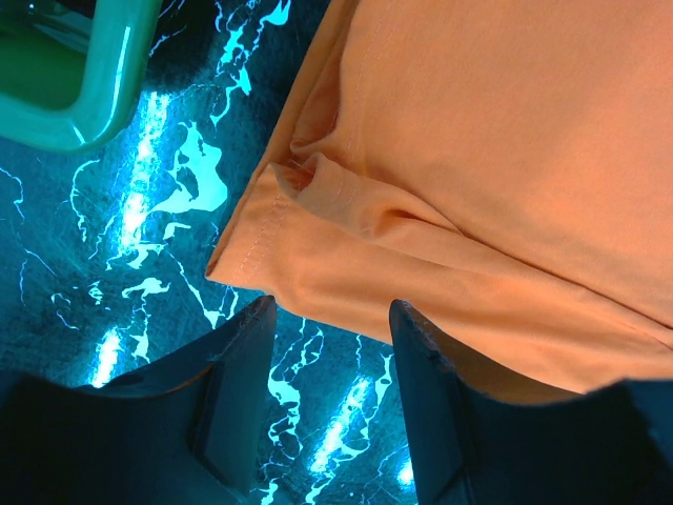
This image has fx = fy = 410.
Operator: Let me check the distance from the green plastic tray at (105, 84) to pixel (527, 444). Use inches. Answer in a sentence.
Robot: The distance separating the green plastic tray at (105, 84) and pixel (527, 444) is roughly 4.6 in.
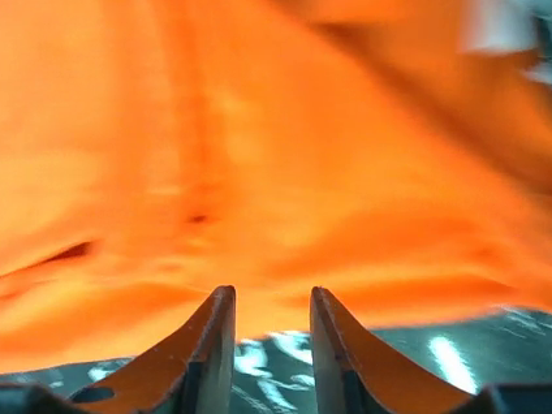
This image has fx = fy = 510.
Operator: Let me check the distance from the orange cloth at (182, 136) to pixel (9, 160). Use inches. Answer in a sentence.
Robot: The distance separating the orange cloth at (182, 136) and pixel (9, 160) is roughly 4.6 in.
